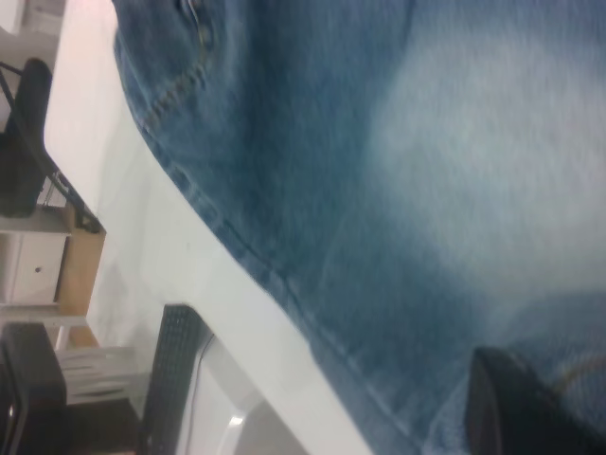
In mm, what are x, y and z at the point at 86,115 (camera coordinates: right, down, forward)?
(-253, -141, 696)

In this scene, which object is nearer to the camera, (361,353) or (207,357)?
(361,353)

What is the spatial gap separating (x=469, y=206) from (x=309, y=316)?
0.110 meters

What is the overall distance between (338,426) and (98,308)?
1.319 metres

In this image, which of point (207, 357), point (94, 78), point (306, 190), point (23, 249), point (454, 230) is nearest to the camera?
point (454, 230)

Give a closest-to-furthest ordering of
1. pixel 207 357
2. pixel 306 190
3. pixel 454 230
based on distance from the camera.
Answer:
pixel 454 230
pixel 306 190
pixel 207 357

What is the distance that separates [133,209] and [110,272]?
0.992 metres

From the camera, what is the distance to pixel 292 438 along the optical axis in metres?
0.343

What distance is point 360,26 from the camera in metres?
0.309

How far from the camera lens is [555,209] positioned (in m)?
0.234

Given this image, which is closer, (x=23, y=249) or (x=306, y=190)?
(x=306, y=190)

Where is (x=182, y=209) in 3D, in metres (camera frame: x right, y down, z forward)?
(-0.091, -0.018, 0.453)

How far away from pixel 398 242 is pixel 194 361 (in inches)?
35.13

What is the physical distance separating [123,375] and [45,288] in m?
2.279

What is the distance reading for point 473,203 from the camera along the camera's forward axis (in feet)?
0.844

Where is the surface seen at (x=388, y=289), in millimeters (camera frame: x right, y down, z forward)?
(45, 29, 288)

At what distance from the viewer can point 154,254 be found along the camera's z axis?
48.9 centimetres

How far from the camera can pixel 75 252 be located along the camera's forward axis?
307.1 cm

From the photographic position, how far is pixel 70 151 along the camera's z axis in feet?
2.417

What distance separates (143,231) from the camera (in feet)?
1.664

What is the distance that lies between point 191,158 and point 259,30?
0.312ft

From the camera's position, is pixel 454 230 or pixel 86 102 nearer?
pixel 454 230

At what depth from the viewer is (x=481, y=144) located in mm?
258
